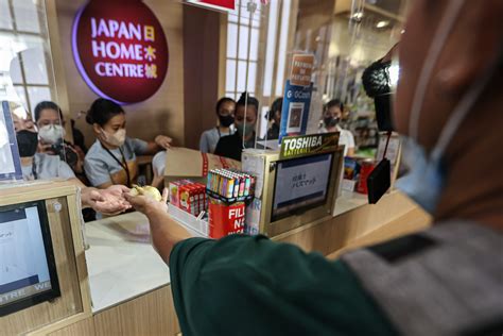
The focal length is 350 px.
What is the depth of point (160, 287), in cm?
107.3
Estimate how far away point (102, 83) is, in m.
2.357
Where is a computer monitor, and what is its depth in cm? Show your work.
Pixel: (300, 185)
Edges: (271, 221), (330, 153)
Size in pixels = sqrt((330 - 271)^2 + (221 - 153)^2) = 90 px
Real size ≈ 36.0 cm
Distance from the camera = focal length * real size / size in pixels = 350 * 36.0 / 90 = 140.0 cm
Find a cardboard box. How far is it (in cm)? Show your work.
Pixel: (193, 165)
Edges: (166, 165), (240, 163)
Size in pixels = sqrt((240 - 166)^2 + (165 - 163)^2) = 74 px
Real size ≈ 31.2 cm
Distance from the camera = focal length * real size / size in pixels = 350 * 31.2 / 74 = 147.6 cm
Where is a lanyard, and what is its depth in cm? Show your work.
Pixel: (121, 164)
Edges: (103, 146), (129, 187)
Size in pixels = sqrt((129 - 103)^2 + (187 - 146)^2) = 49 px
Real size ≈ 26.4 cm
Distance from the camera = focal length * real size / size in pixels = 350 * 26.4 / 49 = 188.6 cm
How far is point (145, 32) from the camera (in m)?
2.483
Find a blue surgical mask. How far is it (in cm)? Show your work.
Pixel: (421, 175)
Edges: (410, 137), (432, 212)
Size in pixels = sqrt((432 - 410)^2 + (212 - 137)^2) = 78 px
Real size ≈ 12.5 cm
Distance from the camera = focal length * real size / size in pixels = 350 * 12.5 / 78 = 56.1 cm
